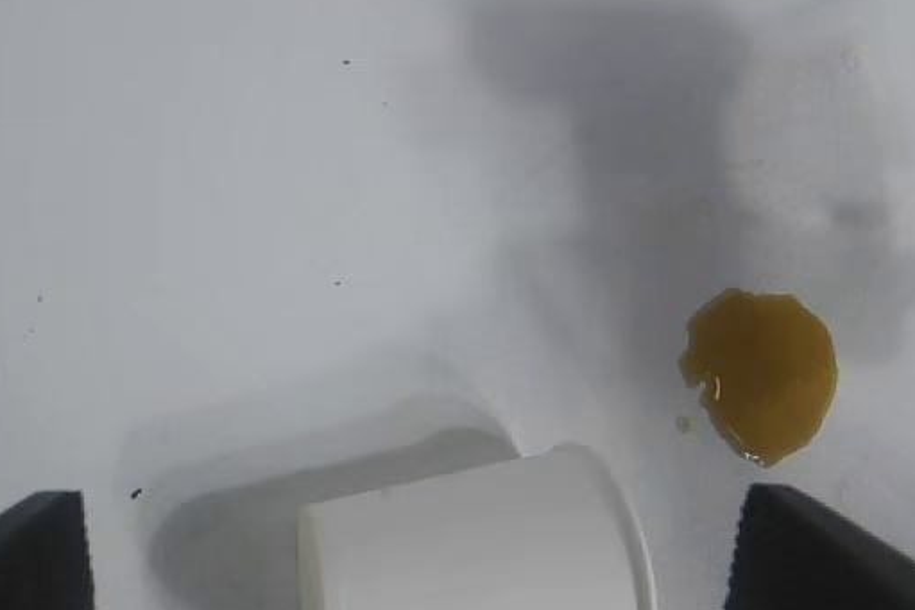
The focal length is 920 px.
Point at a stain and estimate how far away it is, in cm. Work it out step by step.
Pixel: (761, 374)
Endpoints: (718, 295), (812, 439)
Apparent size = sqrt((812 - 718)^2 + (439 - 295)^2) = 172 px
True size: about 6.1 cm
Depth = focal length * true size / apparent size = 920 * 6.1 / 172 = 32.6 cm
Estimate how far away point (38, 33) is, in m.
0.226
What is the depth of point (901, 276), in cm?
33.9
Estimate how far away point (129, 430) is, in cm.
23.6
